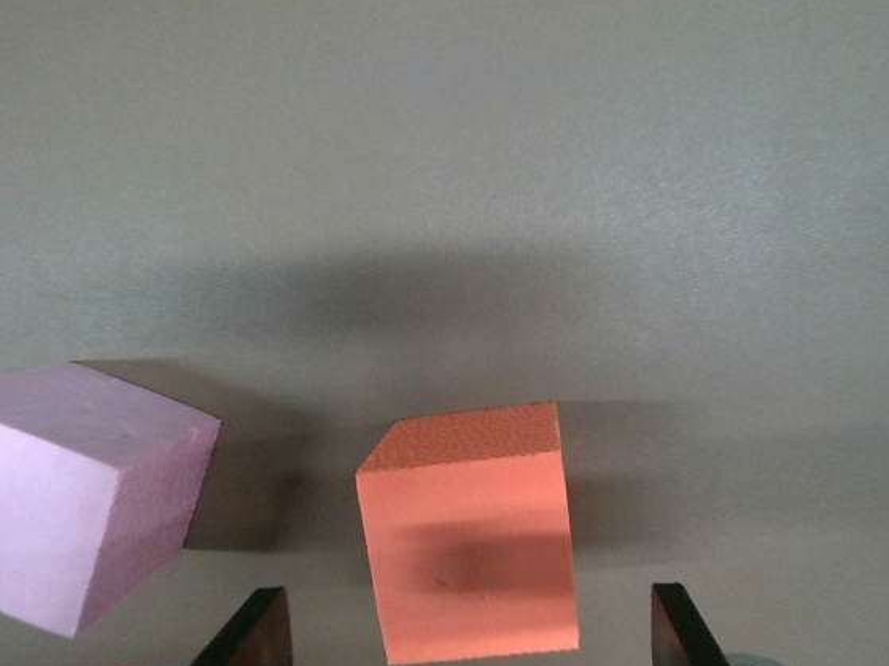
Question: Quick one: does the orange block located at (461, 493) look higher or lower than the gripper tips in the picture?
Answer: In the picture, the orange block located at (461, 493) appears higher than the gripper tips.

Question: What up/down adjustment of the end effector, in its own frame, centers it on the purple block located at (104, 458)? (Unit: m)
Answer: In the end effector's frame, the vertical correction needed to align with the purple block located at (104, 458) is 0.031 m up.

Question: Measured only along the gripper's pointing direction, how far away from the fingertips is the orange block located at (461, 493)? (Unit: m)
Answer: Estimated 0.014 m.

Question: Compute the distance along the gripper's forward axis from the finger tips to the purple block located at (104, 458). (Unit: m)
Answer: Roughly 0.021 m.

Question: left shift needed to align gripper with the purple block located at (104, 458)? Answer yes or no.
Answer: yes

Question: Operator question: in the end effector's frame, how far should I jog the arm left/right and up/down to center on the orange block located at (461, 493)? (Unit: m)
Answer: Move the gripper 0.003 m left and 0.023 m up.

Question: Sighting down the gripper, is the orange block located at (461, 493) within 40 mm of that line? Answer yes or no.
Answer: yes

